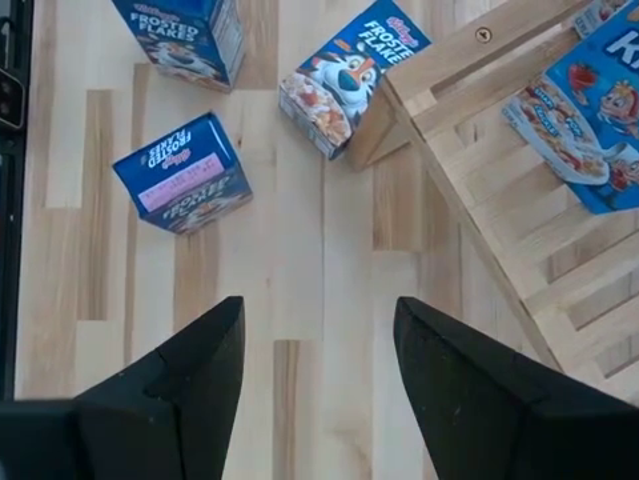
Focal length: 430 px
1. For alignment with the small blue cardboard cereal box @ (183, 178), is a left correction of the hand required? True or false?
true
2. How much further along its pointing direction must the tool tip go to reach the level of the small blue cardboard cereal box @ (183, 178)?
6.4 inches
